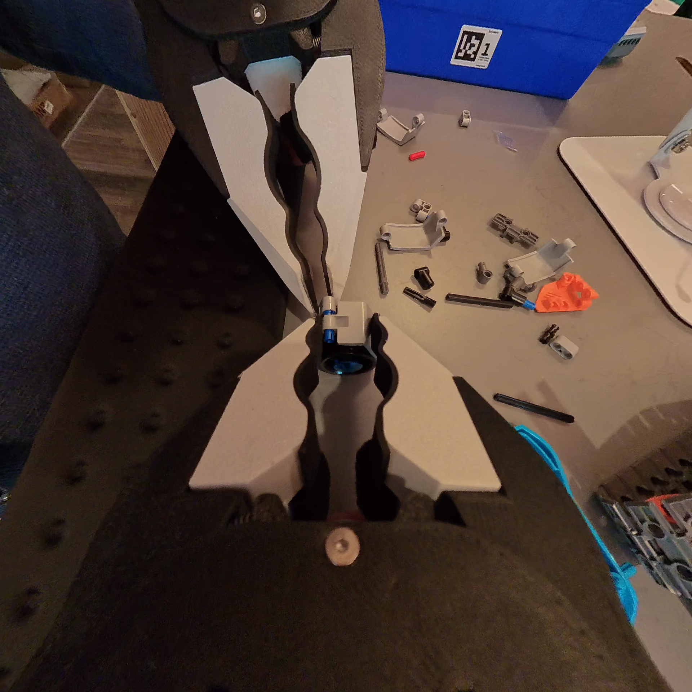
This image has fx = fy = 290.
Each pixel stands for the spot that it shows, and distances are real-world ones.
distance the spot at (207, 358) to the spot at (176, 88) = 0.113m
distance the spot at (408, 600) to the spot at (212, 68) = 0.174m
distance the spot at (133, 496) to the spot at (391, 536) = 0.053m
